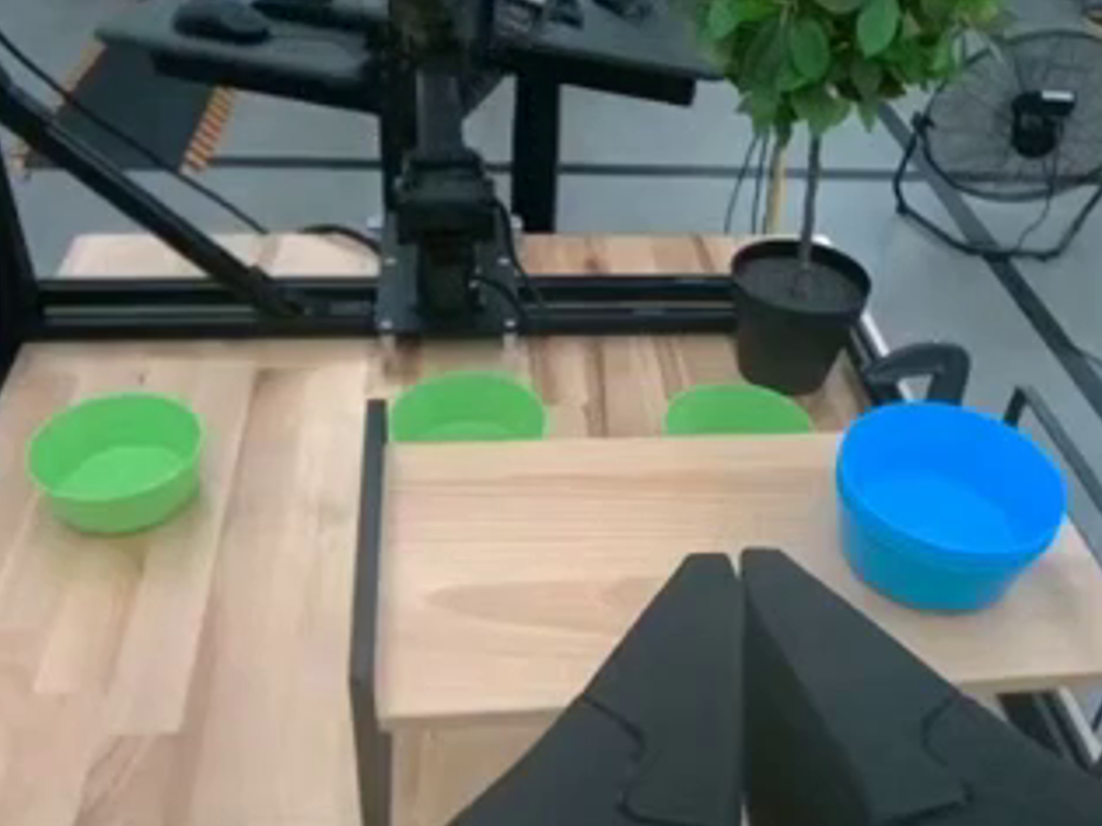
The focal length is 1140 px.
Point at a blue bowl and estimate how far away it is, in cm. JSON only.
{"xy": [946, 481], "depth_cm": 64.6}
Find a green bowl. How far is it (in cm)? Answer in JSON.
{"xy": [117, 449], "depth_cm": 83.3}
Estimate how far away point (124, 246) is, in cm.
108.3
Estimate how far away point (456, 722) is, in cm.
52.4
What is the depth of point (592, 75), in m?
1.232
